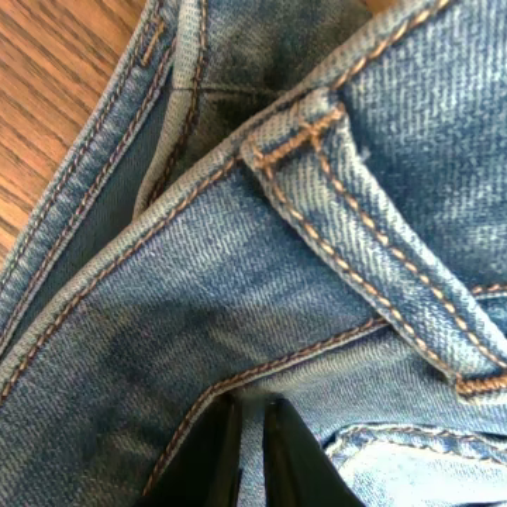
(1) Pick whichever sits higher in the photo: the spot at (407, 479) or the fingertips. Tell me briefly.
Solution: In the photo, the fingertips appear higher than the spot at (407, 479).
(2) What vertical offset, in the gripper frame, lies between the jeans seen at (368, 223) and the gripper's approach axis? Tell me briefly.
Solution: Go 1.7 inches up.
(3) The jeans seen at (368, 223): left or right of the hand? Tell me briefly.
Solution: Right!
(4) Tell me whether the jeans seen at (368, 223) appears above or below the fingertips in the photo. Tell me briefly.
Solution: In the photo, the jeans seen at (368, 223) is above the fingertips.
